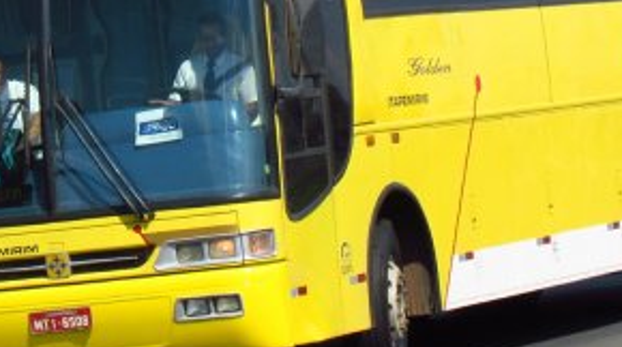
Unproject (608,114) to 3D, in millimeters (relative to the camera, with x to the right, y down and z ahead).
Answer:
(2252, -447, 17210)

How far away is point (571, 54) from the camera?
16.7m

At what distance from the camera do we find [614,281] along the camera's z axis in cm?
2194

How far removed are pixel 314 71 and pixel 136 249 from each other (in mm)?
1439

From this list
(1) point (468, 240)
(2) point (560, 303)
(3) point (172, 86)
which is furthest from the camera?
(2) point (560, 303)

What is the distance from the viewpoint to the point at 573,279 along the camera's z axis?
1664 centimetres

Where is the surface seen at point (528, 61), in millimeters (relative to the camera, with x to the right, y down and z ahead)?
(1539, -796, 16049)

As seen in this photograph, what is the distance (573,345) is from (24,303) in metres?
4.62

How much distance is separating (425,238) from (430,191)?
0.31 meters

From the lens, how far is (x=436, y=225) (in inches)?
577

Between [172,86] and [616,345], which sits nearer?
[172,86]

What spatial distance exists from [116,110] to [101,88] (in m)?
0.16

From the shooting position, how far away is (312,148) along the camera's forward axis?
13.2 meters

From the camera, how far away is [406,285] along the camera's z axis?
14600 millimetres

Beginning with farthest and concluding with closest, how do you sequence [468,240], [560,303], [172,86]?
[560,303], [468,240], [172,86]

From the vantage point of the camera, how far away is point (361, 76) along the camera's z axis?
13.9m

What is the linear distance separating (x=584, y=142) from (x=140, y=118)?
5.08 meters

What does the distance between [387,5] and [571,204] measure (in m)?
2.95

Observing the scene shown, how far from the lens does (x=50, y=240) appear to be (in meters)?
12.8

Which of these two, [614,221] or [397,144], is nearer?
[397,144]

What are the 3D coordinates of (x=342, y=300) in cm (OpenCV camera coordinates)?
(18, 75, 1335)

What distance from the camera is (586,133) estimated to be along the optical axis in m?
16.9
